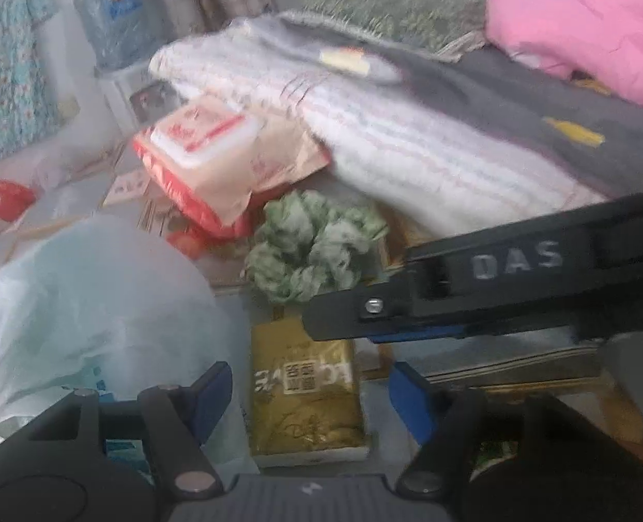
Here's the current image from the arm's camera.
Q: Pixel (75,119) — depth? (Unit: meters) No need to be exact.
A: 1.30 m
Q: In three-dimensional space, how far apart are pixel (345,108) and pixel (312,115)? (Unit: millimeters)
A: 27 mm
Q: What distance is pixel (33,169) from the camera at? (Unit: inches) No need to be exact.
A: 49 in
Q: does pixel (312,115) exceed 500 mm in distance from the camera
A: no
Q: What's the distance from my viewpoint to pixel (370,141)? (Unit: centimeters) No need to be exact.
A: 26 cm
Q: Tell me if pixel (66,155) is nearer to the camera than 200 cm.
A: yes
